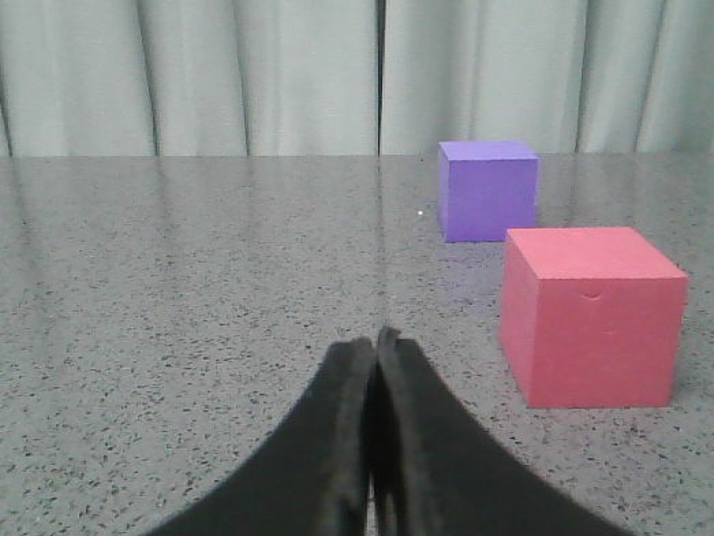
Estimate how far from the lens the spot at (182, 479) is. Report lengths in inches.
Close to 10.0in.
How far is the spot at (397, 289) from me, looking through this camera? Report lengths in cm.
Roughly 39.9cm.
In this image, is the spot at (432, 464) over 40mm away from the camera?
Yes
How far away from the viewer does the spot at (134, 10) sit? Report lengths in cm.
It's roughly 65.9cm from the lens.
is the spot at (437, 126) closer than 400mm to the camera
No
